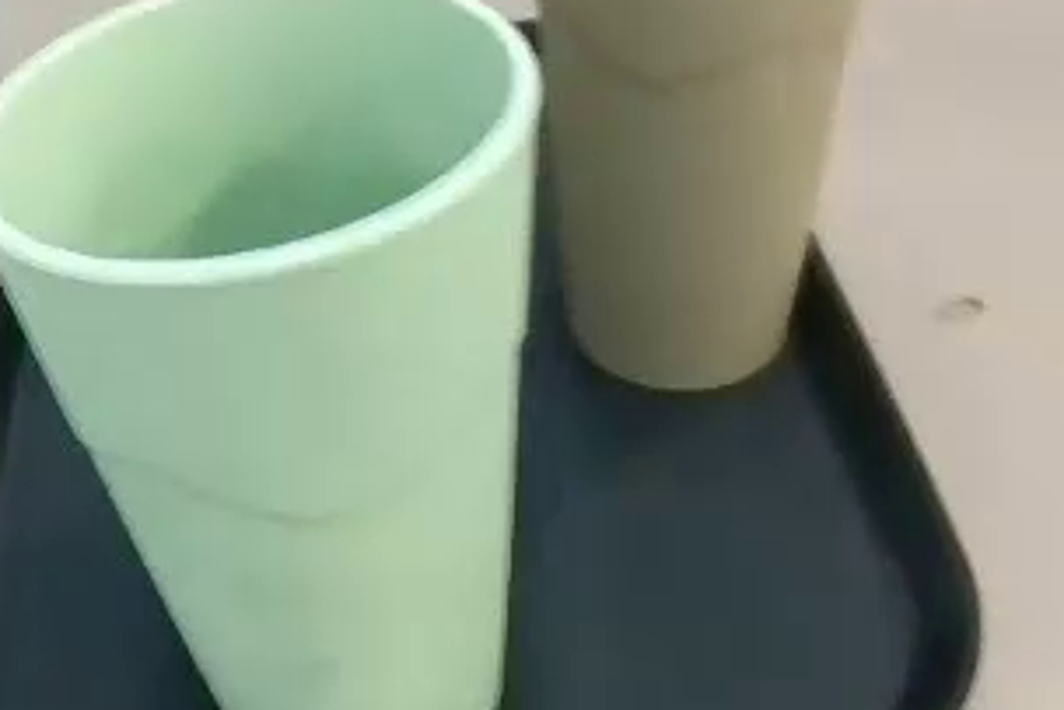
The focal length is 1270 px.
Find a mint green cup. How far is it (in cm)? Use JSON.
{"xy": [250, 194], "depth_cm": 23.5}
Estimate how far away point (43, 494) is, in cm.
35.2
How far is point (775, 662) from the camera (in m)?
0.291
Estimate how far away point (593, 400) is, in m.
0.353
